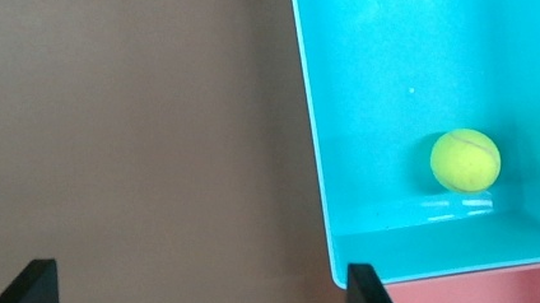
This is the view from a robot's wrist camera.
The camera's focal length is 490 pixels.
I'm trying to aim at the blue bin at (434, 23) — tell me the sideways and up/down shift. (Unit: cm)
22.6cm right / 9.4cm up
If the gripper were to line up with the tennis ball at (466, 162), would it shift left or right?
right
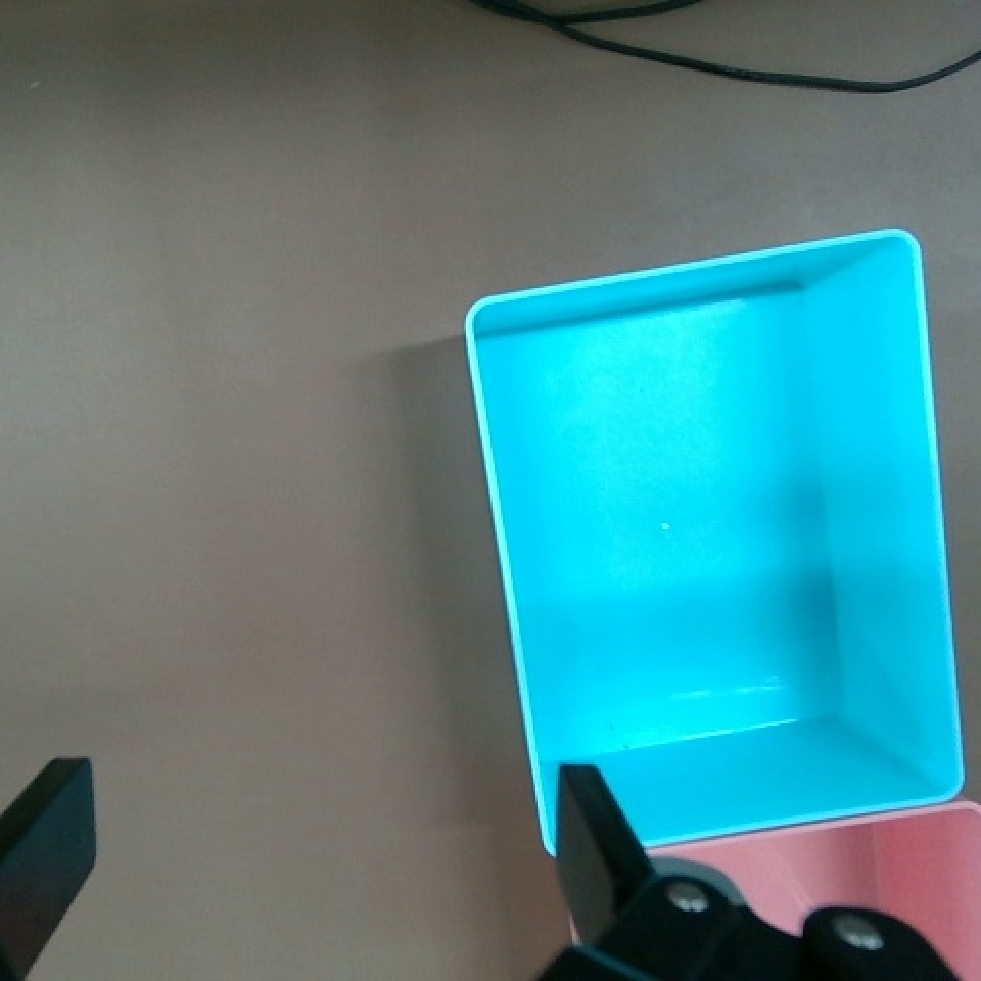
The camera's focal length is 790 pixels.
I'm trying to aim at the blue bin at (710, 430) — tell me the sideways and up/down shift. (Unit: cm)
22.9cm right / 6.0cm up
